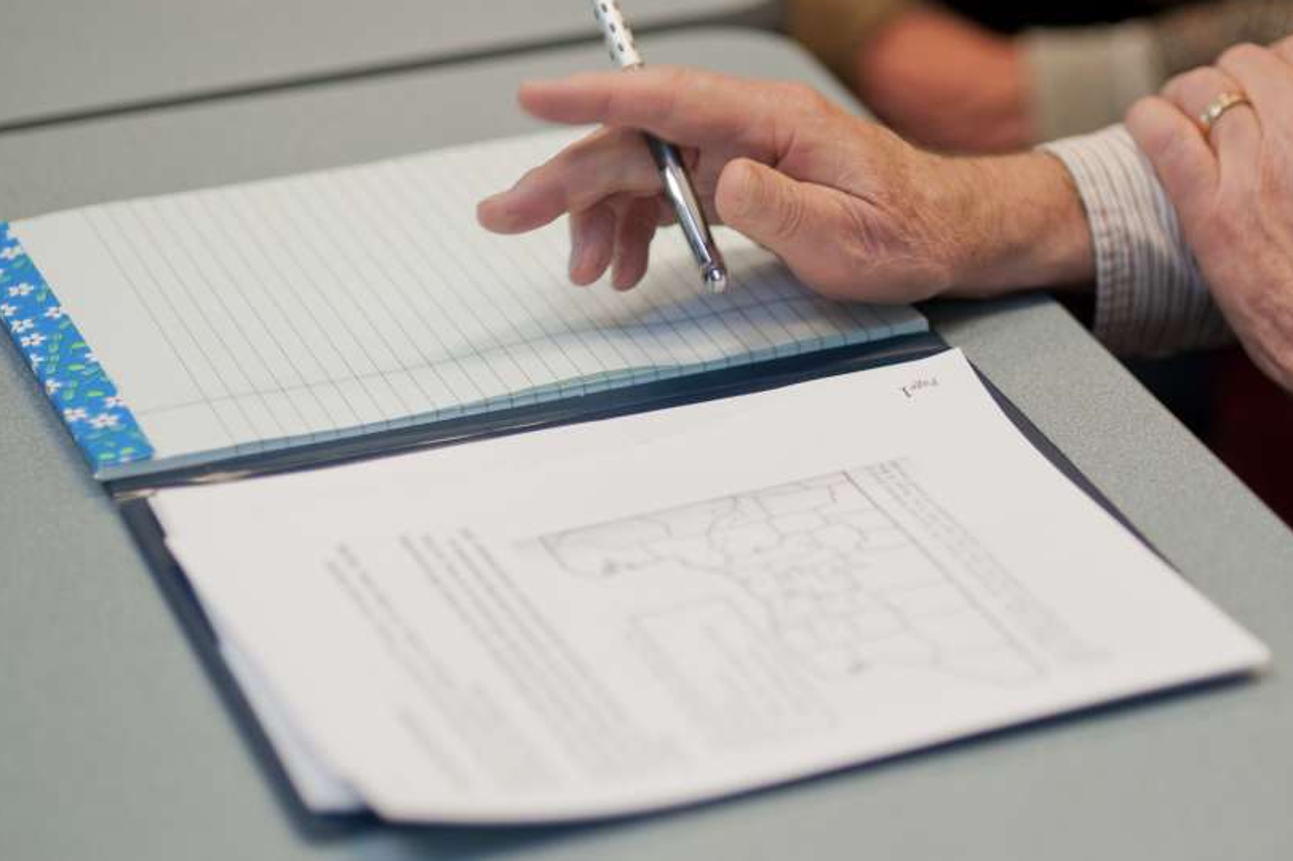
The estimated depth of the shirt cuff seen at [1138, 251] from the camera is 89.3 centimeters.
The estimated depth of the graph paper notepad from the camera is 80.8 centimeters.
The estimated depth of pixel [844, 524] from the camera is 71.4 centimeters.
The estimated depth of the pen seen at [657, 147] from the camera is 81.7 centimeters.
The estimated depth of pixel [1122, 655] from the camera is 67.3 centimeters.
